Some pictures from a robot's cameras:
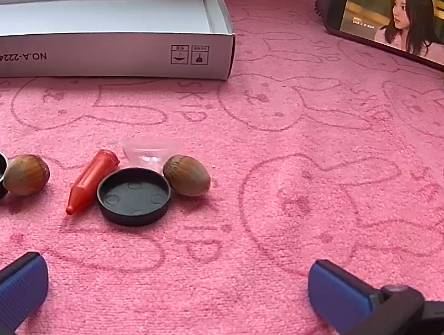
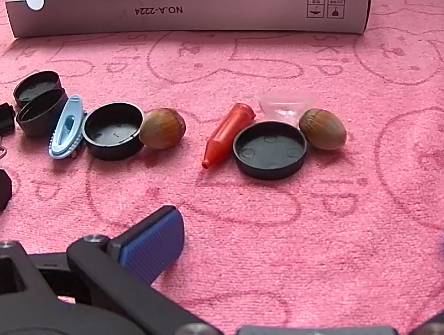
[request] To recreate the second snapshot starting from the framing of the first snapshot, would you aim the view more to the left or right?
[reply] Left.
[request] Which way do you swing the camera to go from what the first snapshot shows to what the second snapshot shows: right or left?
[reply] Left.
